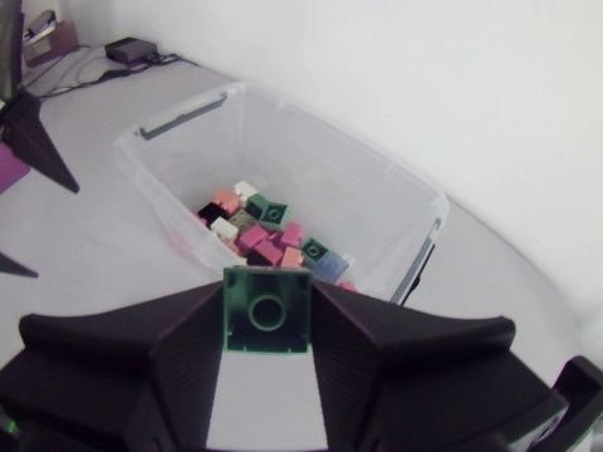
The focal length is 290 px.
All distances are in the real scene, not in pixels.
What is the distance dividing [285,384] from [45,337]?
296 mm

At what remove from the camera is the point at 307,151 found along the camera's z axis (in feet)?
1.038

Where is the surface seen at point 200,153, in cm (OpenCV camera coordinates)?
(-12.6, -9.1, 33.5)

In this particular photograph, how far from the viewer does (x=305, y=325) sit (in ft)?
0.341

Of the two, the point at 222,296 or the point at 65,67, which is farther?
the point at 65,67

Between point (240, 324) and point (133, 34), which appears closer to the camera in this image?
point (240, 324)

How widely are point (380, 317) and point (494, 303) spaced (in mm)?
460

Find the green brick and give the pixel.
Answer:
[265, 319]

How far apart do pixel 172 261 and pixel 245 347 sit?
28.9cm

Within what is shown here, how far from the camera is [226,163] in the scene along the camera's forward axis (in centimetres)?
38.3

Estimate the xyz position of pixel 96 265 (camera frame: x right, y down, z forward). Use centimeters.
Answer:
(-28.1, 5.9, 31.9)

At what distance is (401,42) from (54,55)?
2.193 metres

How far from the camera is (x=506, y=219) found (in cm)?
47.3

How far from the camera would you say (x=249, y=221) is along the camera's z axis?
378 millimetres

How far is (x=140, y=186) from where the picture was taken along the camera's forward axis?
0.681 feet

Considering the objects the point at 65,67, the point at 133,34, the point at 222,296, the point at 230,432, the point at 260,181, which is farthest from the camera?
the point at 133,34

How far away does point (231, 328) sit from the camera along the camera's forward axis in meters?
0.102

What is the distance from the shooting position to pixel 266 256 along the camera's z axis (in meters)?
0.342
